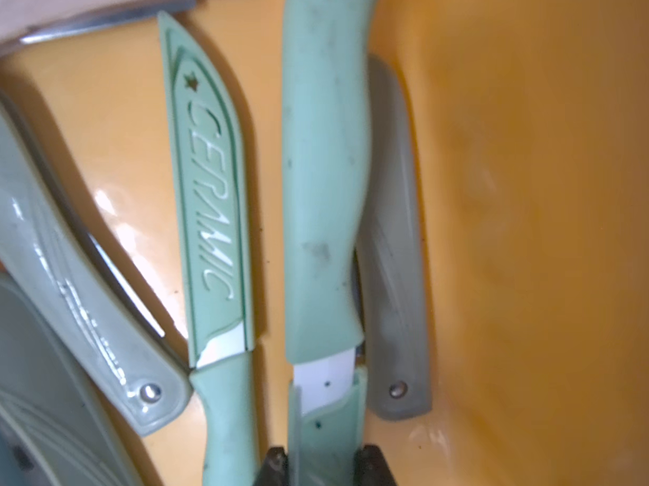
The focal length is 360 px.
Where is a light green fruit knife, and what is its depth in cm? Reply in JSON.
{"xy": [207, 151], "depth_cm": 9.1}
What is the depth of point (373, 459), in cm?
8.7
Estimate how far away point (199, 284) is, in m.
0.098
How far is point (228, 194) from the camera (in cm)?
9.4
